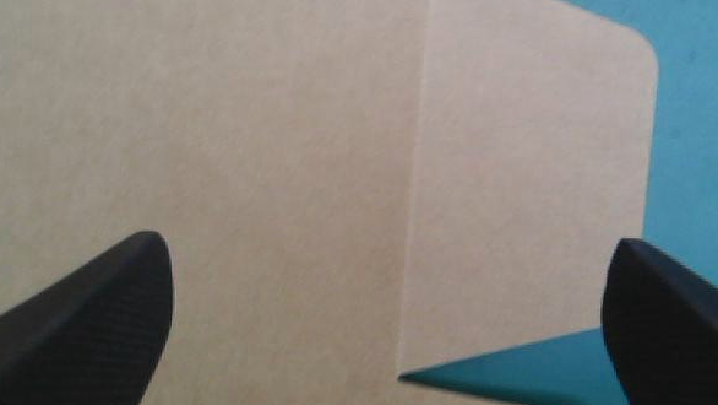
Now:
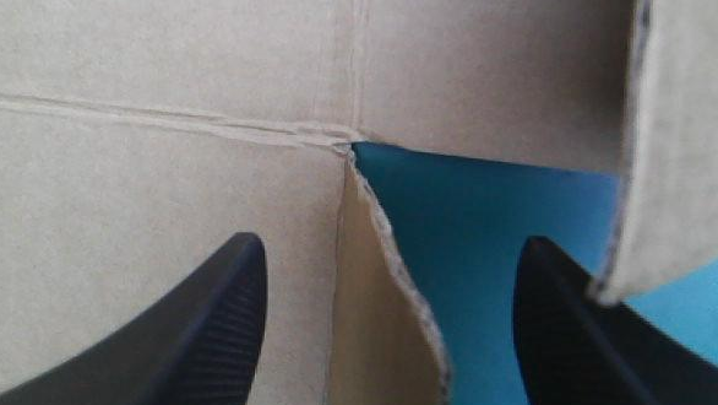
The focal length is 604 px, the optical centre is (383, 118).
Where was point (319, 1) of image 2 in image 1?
out of view
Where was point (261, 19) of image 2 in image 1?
out of view
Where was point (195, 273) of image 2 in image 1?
on the gripper
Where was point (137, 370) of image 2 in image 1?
on the gripper
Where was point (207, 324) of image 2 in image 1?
on the gripper
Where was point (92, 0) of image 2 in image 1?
out of view
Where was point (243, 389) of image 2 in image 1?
on the gripper
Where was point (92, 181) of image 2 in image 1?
out of view
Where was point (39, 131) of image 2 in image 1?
out of view
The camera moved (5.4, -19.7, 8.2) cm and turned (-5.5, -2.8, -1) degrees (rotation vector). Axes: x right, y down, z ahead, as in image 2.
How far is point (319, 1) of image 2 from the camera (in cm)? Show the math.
In image 1: out of view, so can't triangulate
Estimated depth ≈ 15.7 cm
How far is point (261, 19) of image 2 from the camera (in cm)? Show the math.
In image 1: out of view, so can't triangulate
Estimated depth ≈ 16.0 cm
